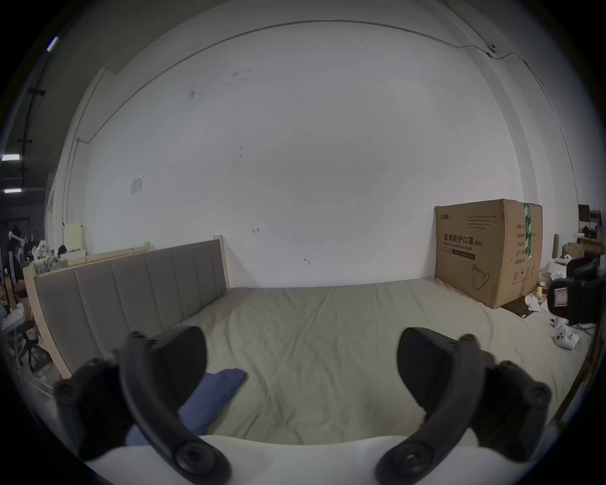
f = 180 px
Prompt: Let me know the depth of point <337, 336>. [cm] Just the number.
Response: 57.7

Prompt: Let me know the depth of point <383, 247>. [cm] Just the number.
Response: 110.4

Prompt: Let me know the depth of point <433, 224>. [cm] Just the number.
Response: 104.3

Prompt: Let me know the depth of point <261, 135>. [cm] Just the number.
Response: 110.3

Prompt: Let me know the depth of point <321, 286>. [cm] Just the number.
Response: 117.3

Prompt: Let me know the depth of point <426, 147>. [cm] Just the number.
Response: 97.7

